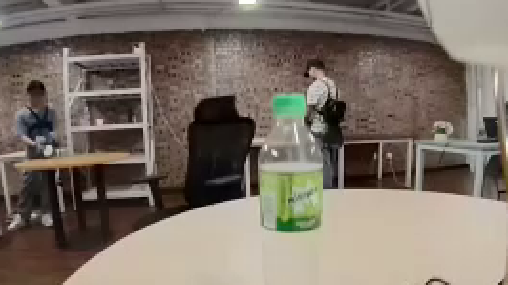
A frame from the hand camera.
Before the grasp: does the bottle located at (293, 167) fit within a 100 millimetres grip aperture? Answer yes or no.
Yes.

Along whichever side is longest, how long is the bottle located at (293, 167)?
11.9 centimetres or so.

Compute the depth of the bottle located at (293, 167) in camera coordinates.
The depth is 24.2 centimetres.

